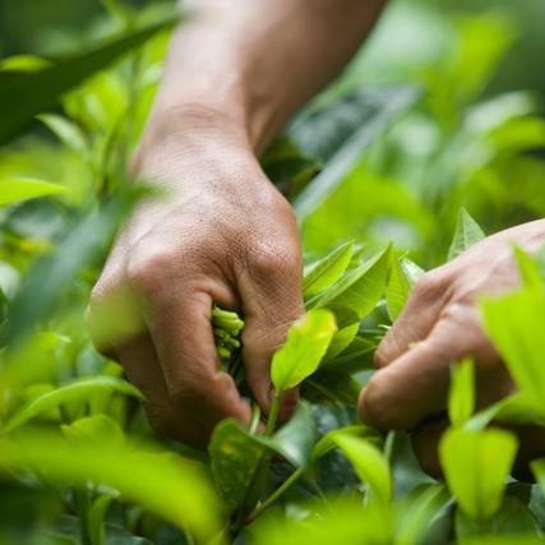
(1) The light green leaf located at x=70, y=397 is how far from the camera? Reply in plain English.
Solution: The camera is 0.565 m from the light green leaf located at x=70, y=397.
